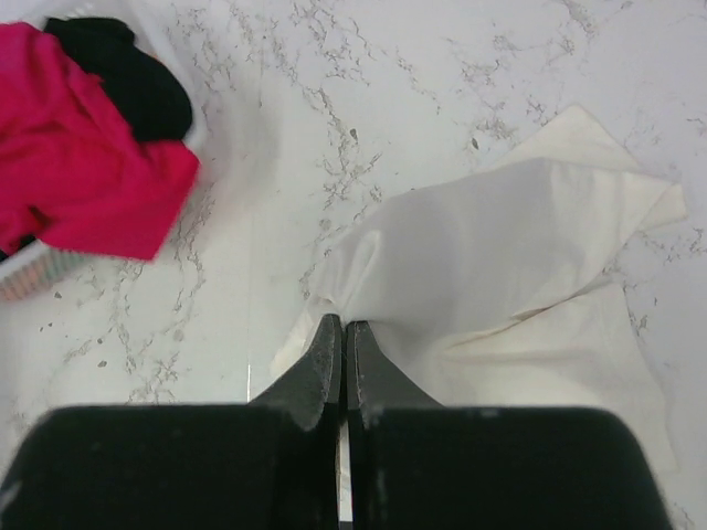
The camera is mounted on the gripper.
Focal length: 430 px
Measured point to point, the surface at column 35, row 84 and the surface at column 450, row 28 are 41 cm apart.
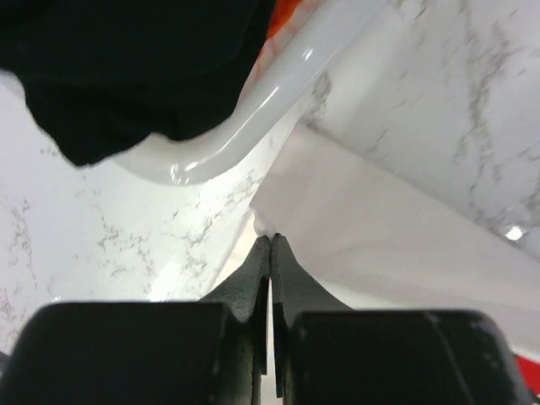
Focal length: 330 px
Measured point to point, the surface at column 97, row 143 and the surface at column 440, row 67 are 19 cm apart.
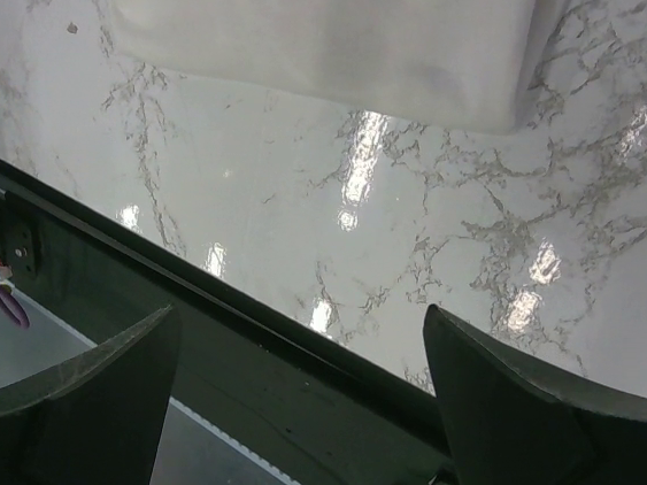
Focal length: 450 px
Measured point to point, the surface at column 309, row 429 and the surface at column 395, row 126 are 23 cm apart.
